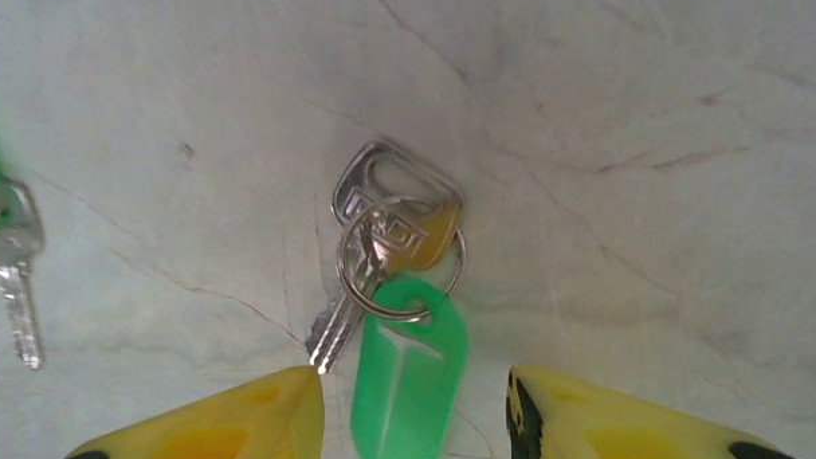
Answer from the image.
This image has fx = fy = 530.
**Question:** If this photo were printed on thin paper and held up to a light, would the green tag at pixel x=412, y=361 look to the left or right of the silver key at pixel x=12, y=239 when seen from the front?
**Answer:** right

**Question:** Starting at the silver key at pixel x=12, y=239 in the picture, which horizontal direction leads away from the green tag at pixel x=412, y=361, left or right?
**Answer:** left

